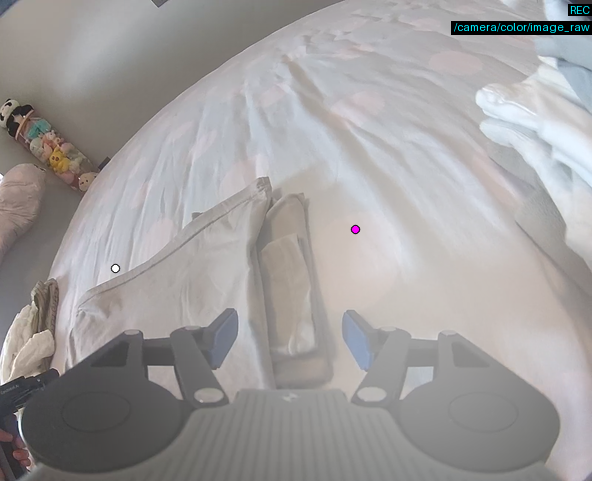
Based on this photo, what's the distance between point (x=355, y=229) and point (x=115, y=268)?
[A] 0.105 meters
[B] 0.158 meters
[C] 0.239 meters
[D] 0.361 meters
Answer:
D
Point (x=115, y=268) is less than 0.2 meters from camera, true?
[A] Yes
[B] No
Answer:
B
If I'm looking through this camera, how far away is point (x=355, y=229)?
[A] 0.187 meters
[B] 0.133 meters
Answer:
A
